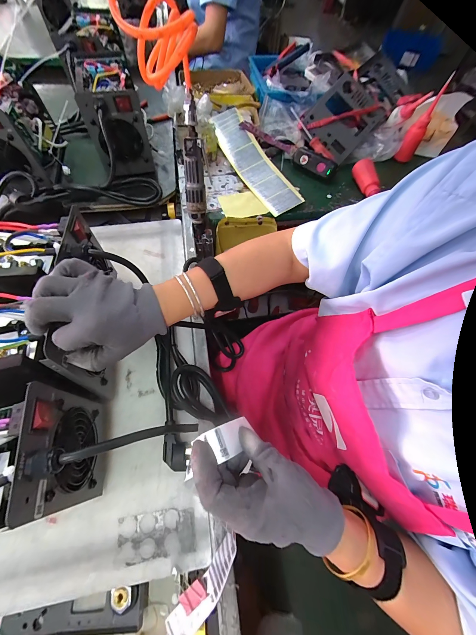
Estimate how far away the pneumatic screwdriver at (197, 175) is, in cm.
50.5
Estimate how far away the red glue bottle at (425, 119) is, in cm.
66.0
